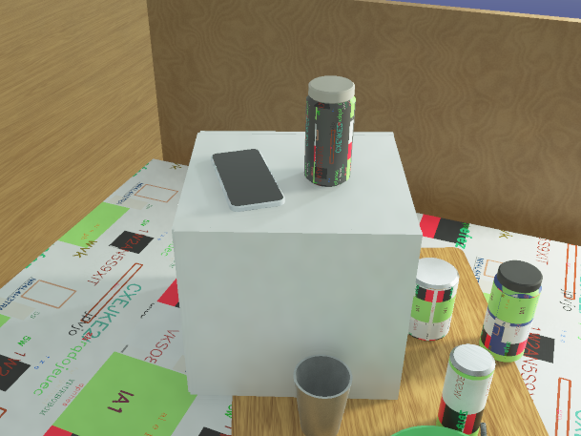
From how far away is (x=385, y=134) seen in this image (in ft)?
3.214

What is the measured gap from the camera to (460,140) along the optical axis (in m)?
1.272

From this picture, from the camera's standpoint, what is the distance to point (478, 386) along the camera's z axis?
79.3 centimetres

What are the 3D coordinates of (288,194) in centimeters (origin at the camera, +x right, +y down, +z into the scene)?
(-0.3, -3.0, 83.7)

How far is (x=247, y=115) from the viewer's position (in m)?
1.414

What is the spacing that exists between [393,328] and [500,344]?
0.209 meters

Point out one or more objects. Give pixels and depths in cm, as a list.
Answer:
- can (433, 300): 96.5 cm
- jar (329, 130): 80.2 cm
- cup (321, 383): 87.4 cm
- phone (246, 180): 84.7 cm

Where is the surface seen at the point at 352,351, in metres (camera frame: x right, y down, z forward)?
(0.081, 0.175, 0.868)

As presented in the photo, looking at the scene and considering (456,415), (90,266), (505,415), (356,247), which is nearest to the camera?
(356,247)

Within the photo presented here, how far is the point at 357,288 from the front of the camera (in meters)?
0.809

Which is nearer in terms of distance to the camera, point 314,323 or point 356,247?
point 356,247

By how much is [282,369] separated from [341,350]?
8.5 cm

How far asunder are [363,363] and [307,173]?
10.41 inches

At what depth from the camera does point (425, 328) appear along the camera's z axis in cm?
99.6

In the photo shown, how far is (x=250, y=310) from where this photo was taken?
2.722 ft

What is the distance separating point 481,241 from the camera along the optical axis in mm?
1239

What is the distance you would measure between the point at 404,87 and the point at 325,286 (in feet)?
1.914
